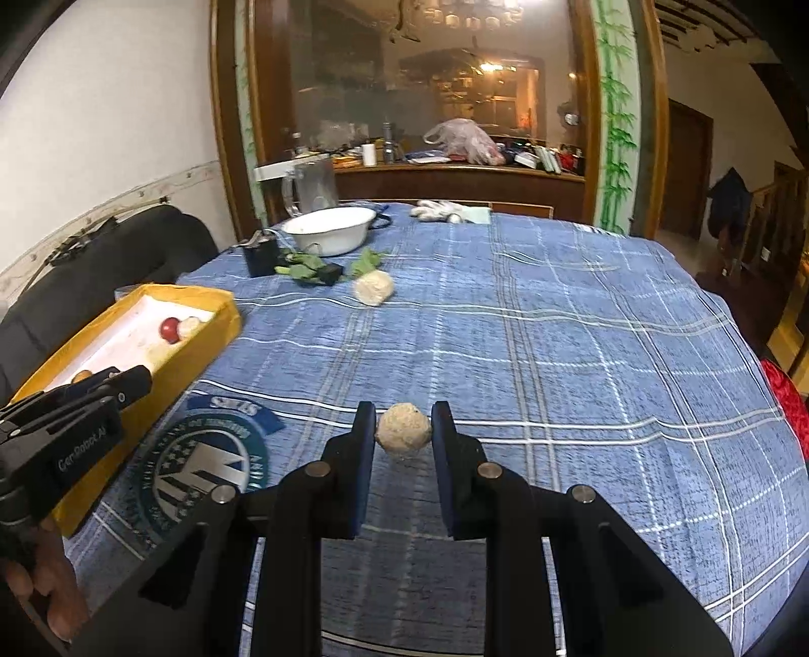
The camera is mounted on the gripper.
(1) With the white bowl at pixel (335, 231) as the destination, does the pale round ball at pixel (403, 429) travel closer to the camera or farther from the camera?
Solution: Farther
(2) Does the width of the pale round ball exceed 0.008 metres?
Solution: Yep
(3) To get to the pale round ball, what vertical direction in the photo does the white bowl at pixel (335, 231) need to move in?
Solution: Down
